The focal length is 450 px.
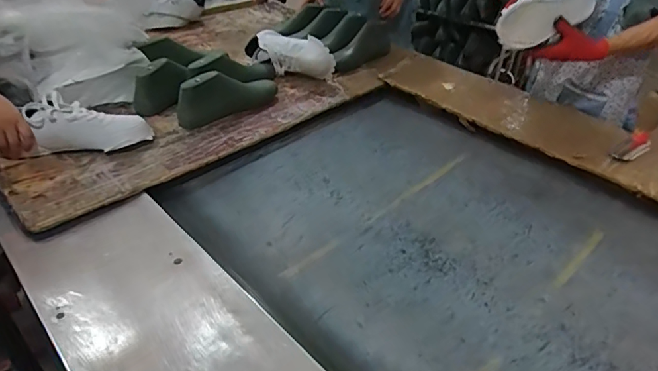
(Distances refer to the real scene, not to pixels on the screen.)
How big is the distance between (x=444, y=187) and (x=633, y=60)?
610 mm

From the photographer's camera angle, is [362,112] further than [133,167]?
Yes

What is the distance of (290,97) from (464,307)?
0.690 m

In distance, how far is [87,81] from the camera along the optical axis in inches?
40.30

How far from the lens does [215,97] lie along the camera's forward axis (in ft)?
3.435

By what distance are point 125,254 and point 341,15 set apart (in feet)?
3.237

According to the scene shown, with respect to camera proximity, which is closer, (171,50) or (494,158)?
(494,158)

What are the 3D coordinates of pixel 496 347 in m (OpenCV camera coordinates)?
(0.240, 0.232, 0.650)

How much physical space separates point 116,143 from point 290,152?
364 mm

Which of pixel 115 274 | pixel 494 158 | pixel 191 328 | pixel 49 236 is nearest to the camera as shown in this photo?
pixel 191 328

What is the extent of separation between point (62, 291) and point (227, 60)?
2.286 ft

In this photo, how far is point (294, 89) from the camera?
1207 millimetres

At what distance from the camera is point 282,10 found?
1.704 m

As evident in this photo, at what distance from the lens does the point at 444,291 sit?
28.92 inches

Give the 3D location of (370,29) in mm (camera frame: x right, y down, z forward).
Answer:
(121, -456, 1328)

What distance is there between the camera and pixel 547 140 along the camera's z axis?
41.10 inches

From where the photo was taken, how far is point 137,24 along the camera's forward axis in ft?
4.504

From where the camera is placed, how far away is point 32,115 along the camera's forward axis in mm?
869

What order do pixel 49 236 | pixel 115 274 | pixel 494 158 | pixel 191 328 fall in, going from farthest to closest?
1. pixel 494 158
2. pixel 49 236
3. pixel 115 274
4. pixel 191 328

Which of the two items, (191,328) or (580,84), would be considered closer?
(191,328)

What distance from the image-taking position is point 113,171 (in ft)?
2.909

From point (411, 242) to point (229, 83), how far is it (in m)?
0.558

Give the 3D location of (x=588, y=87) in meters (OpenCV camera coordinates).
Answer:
(0.658, -0.250, 1.154)
